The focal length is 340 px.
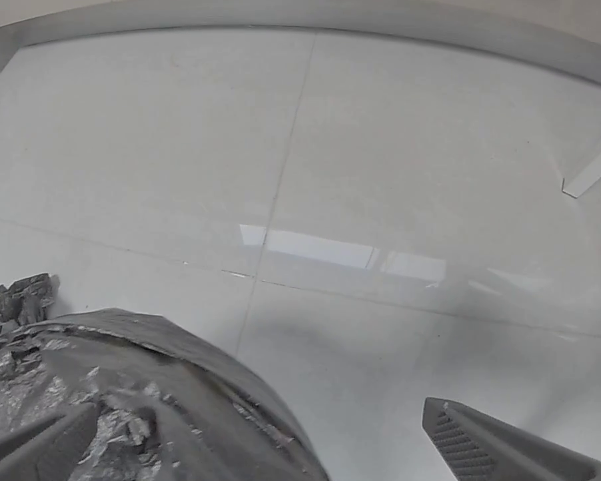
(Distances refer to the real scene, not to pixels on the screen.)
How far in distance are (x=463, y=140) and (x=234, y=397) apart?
472 millimetres

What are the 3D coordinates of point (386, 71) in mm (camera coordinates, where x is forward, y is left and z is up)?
(521, -143, 269)

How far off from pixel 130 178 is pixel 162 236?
0.384 ft

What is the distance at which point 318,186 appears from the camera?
1.462 feet

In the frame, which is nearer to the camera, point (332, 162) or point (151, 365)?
point (151, 365)

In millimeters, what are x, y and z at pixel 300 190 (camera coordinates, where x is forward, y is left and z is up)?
(445, 0, 65)

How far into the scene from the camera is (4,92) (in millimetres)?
575

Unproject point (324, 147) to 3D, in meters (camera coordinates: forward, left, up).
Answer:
(0.468, -0.035, 0.127)

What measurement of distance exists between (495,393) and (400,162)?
11.97 inches

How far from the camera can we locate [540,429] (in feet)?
1.070

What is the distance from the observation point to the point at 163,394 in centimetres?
11.2

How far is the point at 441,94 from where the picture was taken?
0.500 m

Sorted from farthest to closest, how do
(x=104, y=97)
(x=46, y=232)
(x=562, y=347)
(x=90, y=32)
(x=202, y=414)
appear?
(x=90, y=32) > (x=104, y=97) > (x=46, y=232) > (x=562, y=347) > (x=202, y=414)

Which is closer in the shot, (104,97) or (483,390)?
(483,390)

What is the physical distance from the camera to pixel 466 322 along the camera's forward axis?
0.376 m

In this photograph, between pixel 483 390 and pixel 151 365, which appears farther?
pixel 483 390

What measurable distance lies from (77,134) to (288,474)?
607 millimetres

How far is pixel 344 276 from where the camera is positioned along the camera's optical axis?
0.401 meters

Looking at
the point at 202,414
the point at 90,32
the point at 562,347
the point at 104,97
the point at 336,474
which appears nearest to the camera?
the point at 202,414

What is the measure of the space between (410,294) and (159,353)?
1.042ft

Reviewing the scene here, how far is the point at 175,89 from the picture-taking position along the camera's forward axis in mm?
527

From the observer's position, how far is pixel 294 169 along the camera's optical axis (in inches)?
17.98

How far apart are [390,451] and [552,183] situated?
1.349 ft
